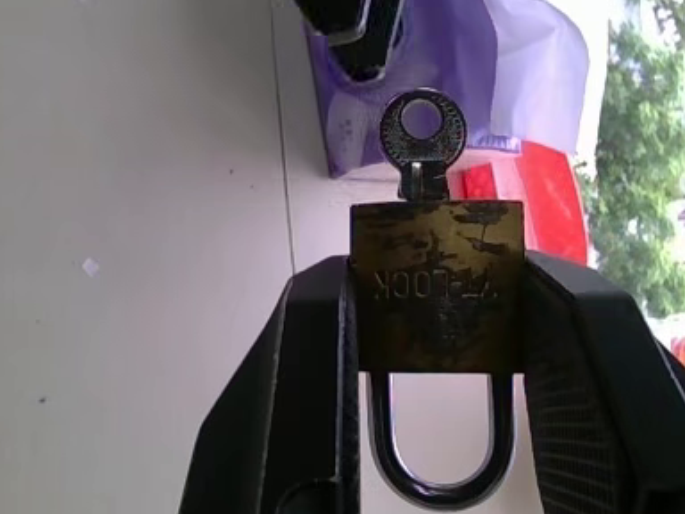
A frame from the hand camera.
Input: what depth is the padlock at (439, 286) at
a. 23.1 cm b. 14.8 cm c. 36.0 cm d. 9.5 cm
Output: d
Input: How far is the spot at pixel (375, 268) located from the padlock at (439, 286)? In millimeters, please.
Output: 9 mm
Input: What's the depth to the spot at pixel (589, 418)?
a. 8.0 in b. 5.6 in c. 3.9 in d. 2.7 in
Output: d
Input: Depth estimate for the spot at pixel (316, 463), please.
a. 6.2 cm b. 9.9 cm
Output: a
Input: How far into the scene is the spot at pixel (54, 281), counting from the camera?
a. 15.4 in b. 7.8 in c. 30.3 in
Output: b
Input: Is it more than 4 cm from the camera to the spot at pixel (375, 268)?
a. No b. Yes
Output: b
